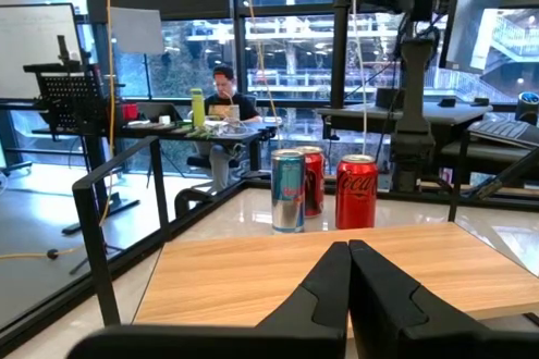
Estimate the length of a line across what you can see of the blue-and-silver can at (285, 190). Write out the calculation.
True size: about 5.0 cm
Opposite edges: (272, 190), (304, 190)
Size in pixels = 304 - 272 = 32 px
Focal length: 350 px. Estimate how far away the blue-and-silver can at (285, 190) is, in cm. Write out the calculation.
Depth = focal length * true size / size in pixels = 350 * 5.0 / 32 = 54.7 cm
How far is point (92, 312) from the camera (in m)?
0.37
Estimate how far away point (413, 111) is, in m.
0.71
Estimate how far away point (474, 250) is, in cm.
41.5
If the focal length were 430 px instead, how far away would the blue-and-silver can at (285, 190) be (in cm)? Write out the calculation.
Depth = focal length * true size / size in pixels = 430 * 5.0 / 32 = 67.2 cm
